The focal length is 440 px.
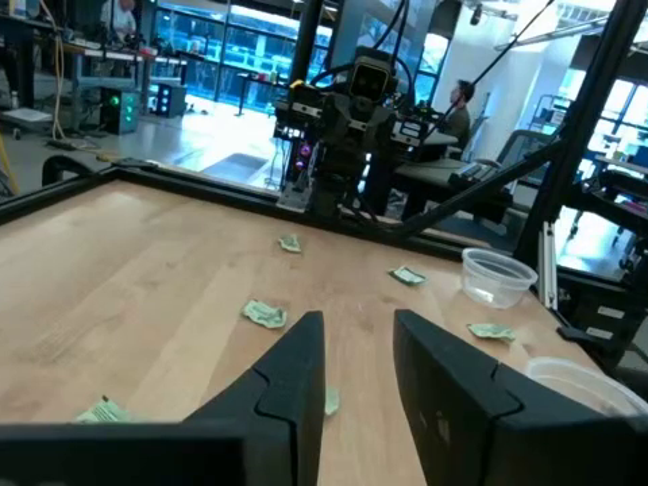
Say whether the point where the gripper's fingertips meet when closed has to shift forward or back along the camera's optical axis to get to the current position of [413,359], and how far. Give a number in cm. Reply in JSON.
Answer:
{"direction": "back", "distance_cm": 2.1}

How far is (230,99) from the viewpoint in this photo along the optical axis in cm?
478.5

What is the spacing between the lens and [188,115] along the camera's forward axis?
510.2 cm

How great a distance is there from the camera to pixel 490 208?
1.141 metres

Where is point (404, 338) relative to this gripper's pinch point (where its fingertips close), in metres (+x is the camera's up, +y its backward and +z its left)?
(0.000, 0.015, -0.009)

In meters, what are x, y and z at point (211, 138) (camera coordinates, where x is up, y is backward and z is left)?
(1.157, -4.823, 1.248)

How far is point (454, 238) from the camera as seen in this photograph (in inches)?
33.78

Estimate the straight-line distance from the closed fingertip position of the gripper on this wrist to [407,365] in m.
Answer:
0.020

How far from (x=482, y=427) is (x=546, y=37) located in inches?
204.94

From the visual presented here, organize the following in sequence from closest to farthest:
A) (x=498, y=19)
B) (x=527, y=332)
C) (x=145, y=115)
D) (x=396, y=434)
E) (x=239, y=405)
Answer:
(x=239, y=405) → (x=396, y=434) → (x=527, y=332) → (x=498, y=19) → (x=145, y=115)

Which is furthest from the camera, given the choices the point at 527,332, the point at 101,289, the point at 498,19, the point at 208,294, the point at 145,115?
the point at 145,115

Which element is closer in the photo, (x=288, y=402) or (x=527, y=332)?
(x=288, y=402)

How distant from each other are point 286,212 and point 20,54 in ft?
14.054

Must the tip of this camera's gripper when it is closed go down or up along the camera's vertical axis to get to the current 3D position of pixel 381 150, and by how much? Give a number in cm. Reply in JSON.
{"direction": "up", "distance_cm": 14.5}

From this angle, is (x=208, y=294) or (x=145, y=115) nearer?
(x=208, y=294)

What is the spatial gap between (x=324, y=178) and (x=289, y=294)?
30.3 cm

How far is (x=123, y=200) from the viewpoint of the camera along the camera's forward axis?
665 millimetres

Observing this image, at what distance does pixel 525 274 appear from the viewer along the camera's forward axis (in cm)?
64.2

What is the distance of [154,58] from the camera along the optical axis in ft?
14.671

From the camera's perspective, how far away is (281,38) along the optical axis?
4570mm

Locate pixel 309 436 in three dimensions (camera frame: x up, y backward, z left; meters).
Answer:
(-0.032, -0.071, 0.002)

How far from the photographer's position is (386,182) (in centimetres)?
121.4

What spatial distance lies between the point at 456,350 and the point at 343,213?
27.86 inches

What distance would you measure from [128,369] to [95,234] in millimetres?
264

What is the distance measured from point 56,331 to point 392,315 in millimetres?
345

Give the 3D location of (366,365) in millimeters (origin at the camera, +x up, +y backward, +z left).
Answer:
(-115, -410, -40)

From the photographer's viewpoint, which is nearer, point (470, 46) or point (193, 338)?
point (193, 338)
